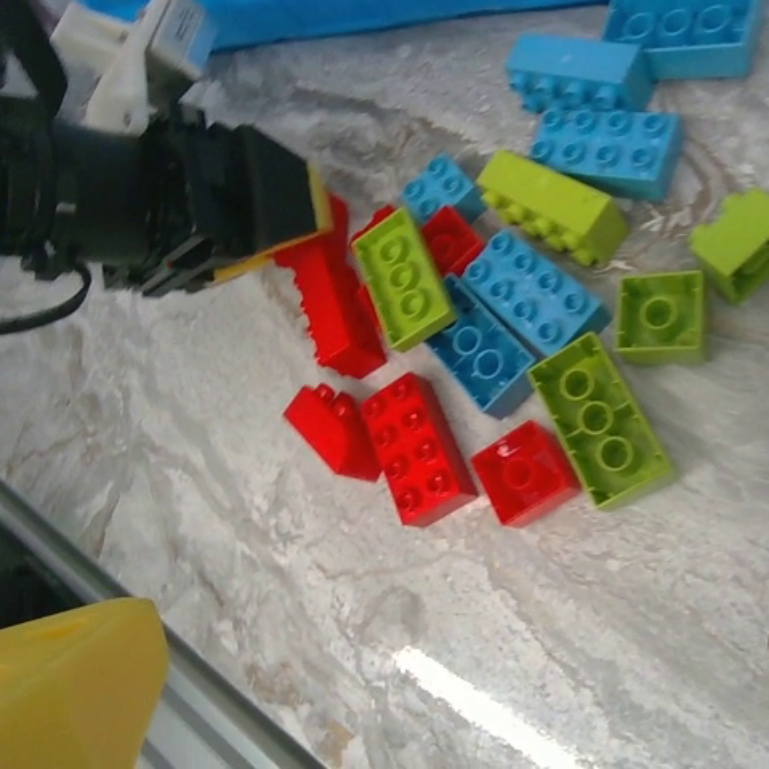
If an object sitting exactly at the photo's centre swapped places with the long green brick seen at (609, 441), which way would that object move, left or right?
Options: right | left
right
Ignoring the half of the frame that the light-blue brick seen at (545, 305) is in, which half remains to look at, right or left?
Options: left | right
left
